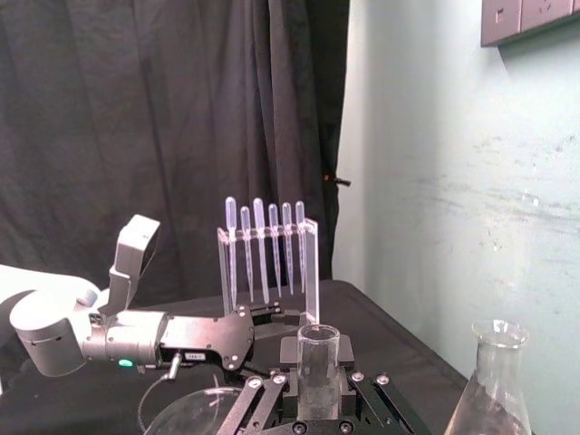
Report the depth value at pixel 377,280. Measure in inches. Approx. 51.2 inches.
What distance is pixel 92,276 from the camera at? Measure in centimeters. Approx. 123.9 centimeters.
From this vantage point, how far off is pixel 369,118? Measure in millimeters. Approx. 1232 millimeters.
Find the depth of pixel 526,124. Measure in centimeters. Approx. 64.9 centimeters.
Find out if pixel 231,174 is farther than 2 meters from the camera No.
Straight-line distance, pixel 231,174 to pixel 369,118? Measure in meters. Approx. 0.511 meters.
